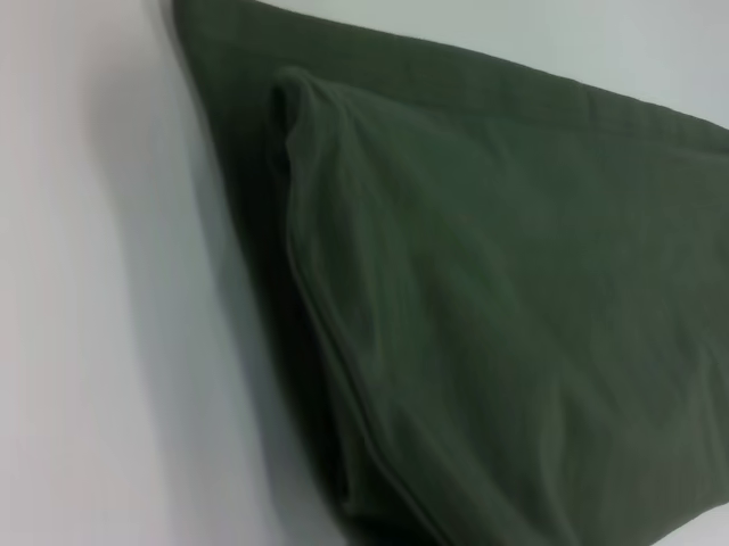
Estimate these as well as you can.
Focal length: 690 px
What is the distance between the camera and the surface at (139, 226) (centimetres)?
approx. 20.2 cm
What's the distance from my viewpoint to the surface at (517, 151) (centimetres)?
approx. 33.9 cm
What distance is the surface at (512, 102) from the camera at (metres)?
approx. 0.347 m
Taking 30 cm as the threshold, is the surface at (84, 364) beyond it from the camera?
no
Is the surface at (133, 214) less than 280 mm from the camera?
yes
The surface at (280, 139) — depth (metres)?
approx. 0.241 m
